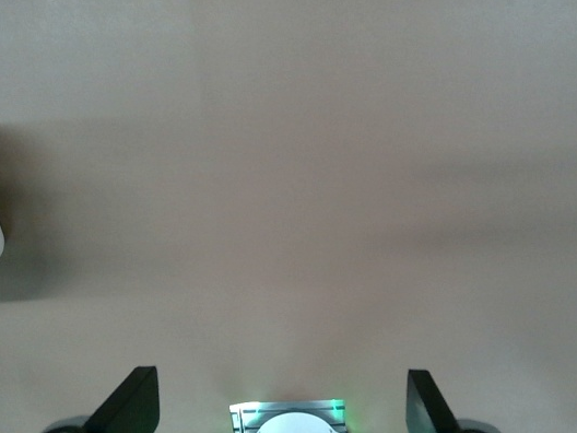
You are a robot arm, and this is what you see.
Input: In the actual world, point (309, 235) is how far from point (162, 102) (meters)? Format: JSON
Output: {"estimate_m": 0.264}
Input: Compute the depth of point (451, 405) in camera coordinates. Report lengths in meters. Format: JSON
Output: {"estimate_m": 0.701}
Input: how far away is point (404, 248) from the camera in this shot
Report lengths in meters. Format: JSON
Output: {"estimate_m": 0.608}
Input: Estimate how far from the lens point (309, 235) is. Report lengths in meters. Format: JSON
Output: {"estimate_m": 0.607}
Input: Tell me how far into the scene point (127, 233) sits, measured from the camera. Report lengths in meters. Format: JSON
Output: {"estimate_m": 0.617}
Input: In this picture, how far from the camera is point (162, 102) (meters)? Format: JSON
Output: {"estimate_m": 0.553}
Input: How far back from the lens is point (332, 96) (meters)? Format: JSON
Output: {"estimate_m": 0.542}
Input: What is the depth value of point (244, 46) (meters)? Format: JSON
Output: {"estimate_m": 0.526}
